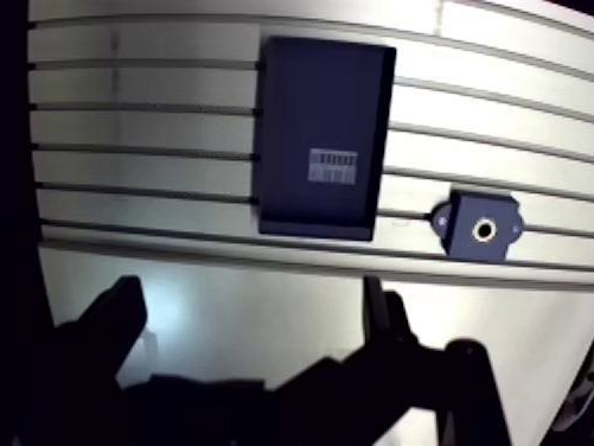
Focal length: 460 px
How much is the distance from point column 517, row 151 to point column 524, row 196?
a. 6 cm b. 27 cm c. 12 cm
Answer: a.
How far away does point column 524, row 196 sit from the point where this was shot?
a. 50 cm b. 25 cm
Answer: a.
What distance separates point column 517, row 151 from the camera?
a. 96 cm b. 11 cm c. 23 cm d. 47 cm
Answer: d.
